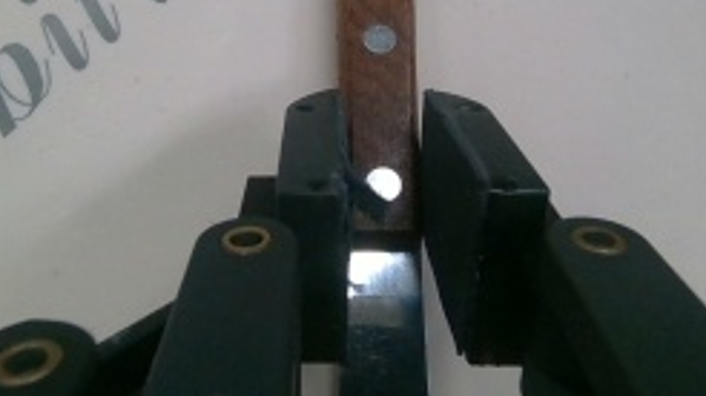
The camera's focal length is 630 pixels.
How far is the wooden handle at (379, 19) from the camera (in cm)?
10.5
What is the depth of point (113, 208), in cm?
10.2
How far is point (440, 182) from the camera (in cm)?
9.1
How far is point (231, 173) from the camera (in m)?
0.110
